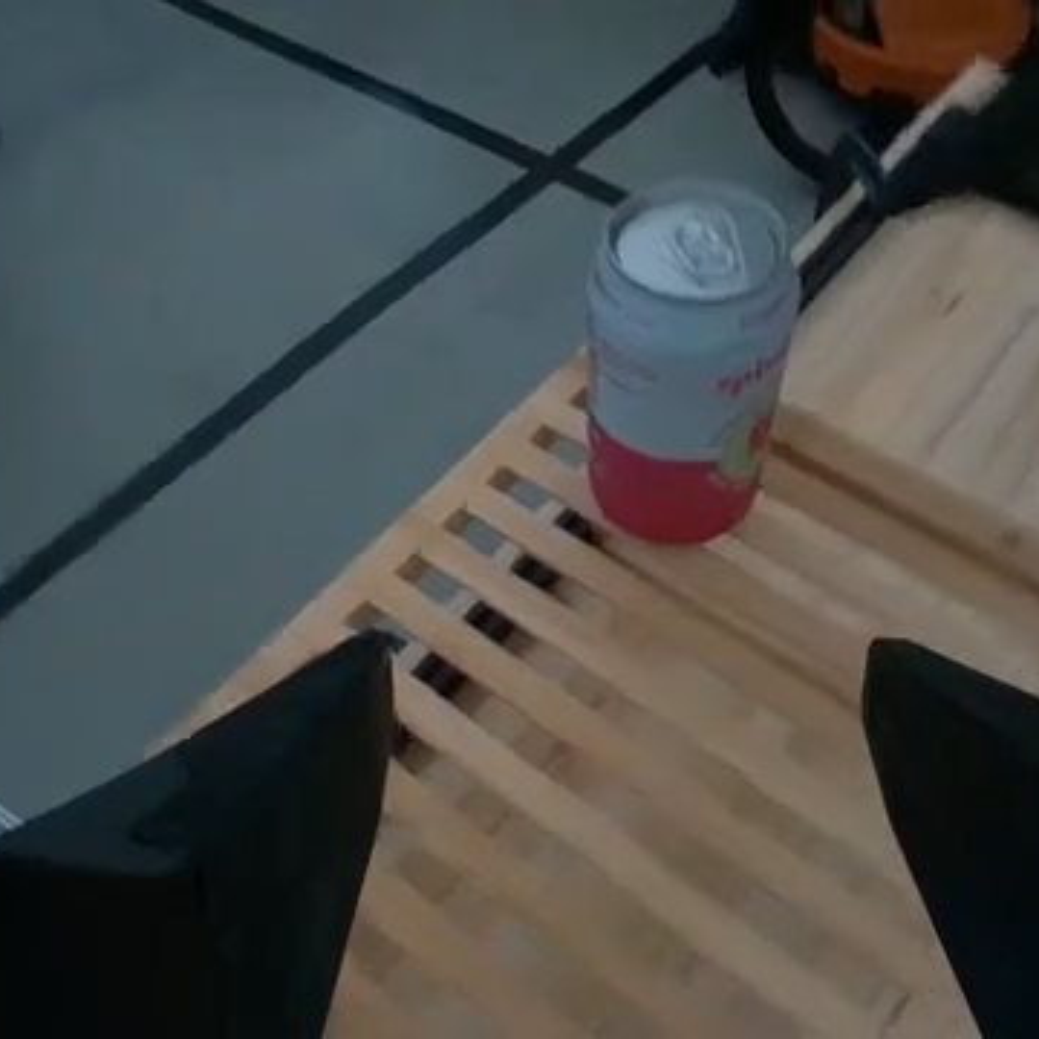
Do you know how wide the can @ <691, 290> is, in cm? Maybe 6.0 centimeters.
